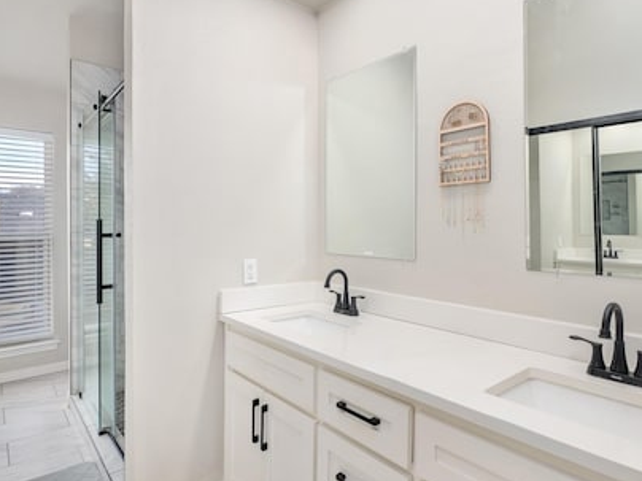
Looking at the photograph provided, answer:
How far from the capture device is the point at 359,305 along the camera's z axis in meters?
2.04

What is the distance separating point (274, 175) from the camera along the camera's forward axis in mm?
2156

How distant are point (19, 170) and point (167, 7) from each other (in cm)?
287

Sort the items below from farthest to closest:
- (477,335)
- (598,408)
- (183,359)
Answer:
1. (183,359)
2. (477,335)
3. (598,408)

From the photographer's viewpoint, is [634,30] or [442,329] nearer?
[634,30]

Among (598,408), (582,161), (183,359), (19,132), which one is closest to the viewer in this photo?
(598,408)

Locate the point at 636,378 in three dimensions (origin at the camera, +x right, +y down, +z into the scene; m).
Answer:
(0.80, 0.35, 1.06)

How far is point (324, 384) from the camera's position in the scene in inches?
54.7

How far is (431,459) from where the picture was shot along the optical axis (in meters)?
1.05

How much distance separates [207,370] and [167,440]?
31cm

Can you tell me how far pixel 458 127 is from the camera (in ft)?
5.23

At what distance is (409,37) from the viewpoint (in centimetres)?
179

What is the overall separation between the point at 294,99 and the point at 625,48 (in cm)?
147

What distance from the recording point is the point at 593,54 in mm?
1239

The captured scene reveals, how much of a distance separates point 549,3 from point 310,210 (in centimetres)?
140

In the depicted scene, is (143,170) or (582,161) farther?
(143,170)

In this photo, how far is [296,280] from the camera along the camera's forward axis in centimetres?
226

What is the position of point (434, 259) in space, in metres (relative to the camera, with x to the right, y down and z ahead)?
(0.46, 0.07, 1.72)

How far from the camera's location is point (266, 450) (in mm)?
1687

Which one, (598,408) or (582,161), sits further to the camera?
(582,161)

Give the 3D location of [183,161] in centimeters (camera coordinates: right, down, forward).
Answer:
(-58, -35, 188)

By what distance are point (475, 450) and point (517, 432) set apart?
0.14m

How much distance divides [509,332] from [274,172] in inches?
51.4
